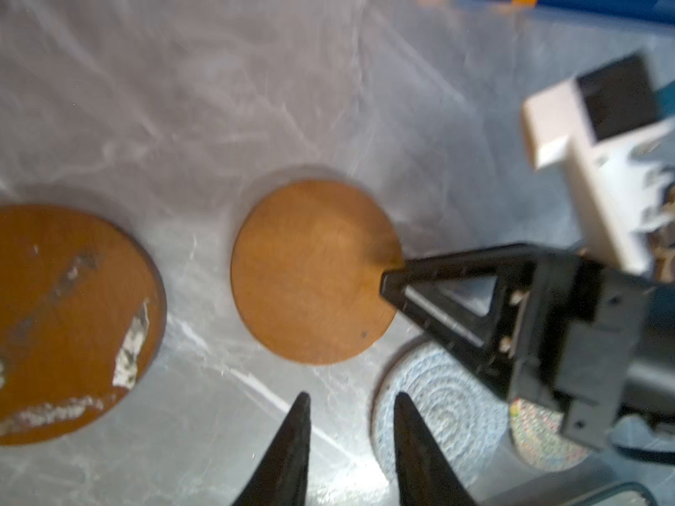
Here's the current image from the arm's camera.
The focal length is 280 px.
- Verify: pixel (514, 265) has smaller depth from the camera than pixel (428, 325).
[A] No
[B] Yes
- B
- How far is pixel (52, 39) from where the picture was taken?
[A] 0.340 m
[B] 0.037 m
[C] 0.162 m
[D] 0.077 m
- C
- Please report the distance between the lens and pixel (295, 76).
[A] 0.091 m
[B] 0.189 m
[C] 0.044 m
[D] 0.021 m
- B
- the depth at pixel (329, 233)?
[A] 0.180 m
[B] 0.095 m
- A
